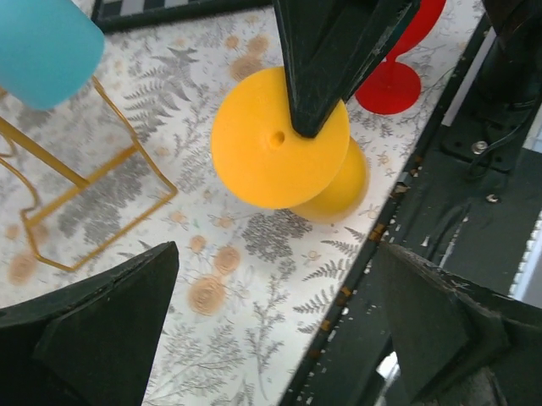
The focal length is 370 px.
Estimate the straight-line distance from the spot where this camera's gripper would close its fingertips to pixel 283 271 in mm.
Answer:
222

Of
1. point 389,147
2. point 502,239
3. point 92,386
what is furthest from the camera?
point 389,147

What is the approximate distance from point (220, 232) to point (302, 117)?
0.238m

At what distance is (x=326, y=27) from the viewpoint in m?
0.171

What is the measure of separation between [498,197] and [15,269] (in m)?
0.537

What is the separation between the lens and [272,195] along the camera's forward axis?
0.187 metres

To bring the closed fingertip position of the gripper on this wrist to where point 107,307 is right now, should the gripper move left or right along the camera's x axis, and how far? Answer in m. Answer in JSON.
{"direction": "left", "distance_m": 0.044}

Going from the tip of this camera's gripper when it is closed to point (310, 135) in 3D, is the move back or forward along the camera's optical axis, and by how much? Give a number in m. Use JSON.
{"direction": "forward", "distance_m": 0.034}

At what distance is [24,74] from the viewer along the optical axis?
0.245 meters

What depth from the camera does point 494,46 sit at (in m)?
0.346

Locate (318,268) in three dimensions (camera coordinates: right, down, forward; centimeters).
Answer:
(4.7, 6.5, 35.9)

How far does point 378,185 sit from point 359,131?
0.229 feet

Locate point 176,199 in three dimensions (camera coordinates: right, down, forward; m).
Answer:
(-0.109, -0.004, 0.424)

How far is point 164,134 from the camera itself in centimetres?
46.5

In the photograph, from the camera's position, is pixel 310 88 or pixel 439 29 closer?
pixel 310 88

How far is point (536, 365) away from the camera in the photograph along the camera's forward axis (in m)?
0.057

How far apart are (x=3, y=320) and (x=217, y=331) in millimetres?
302

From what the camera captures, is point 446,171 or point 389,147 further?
point 389,147

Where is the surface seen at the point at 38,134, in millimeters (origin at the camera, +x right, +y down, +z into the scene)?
(-325, -97, 514)

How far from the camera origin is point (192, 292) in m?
0.378

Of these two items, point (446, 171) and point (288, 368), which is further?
point (446, 171)

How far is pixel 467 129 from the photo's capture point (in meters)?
0.371

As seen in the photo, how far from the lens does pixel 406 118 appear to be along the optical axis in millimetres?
400

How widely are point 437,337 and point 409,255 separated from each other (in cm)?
3.5

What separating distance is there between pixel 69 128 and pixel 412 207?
45.5 centimetres

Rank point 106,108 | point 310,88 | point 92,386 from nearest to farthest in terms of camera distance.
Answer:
point 92,386
point 310,88
point 106,108

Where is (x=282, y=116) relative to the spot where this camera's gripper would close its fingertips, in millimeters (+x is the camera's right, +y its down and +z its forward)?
(5, -65, 40)
